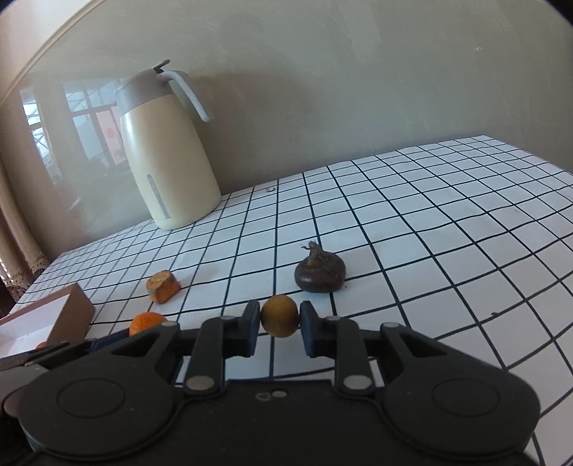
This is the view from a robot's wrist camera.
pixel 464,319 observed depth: 13.8 cm.
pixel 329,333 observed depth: 9.3 cm.
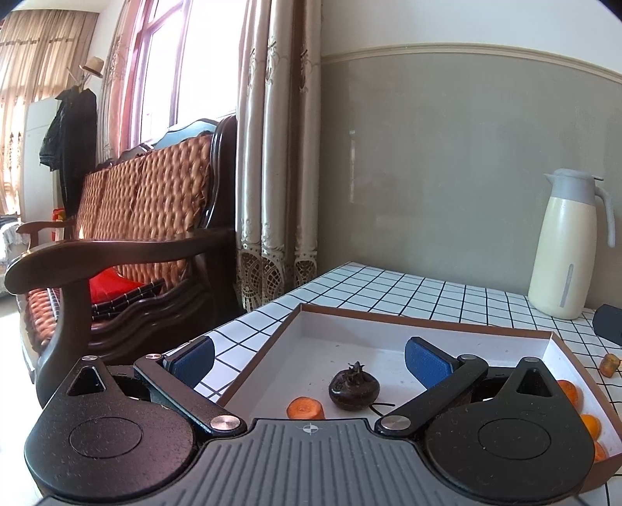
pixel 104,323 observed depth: 54.3 cm.
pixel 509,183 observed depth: 48.1 cm.
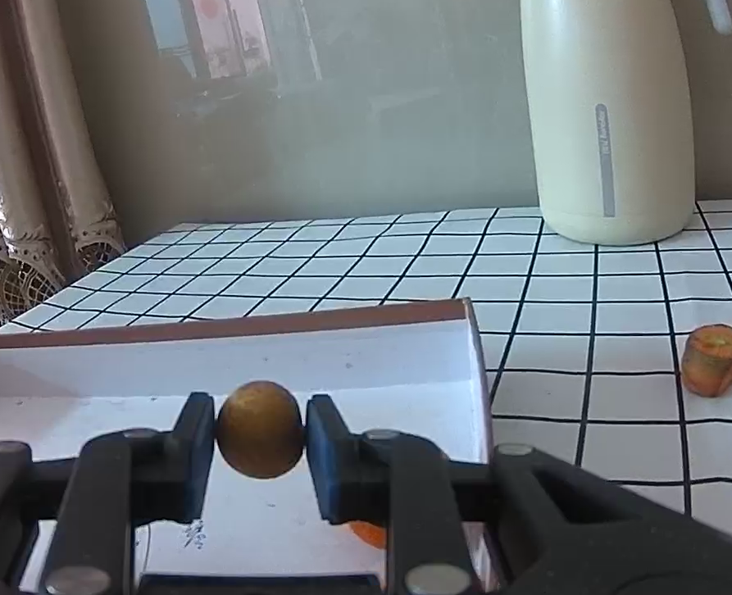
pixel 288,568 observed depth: 20.3 cm.
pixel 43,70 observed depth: 59.1 cm.
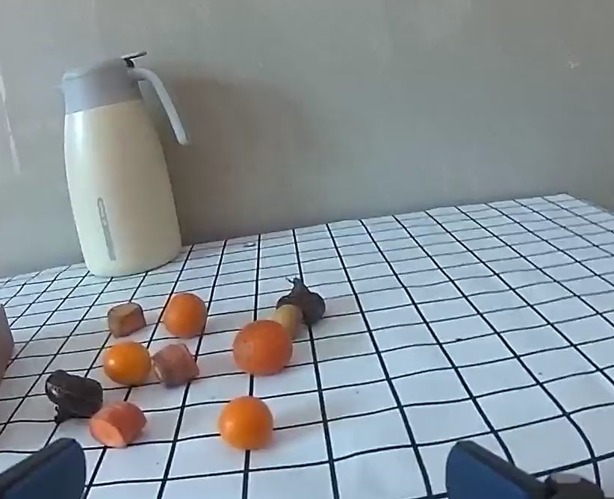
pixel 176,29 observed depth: 70.3 cm.
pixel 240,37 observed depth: 71.1 cm.
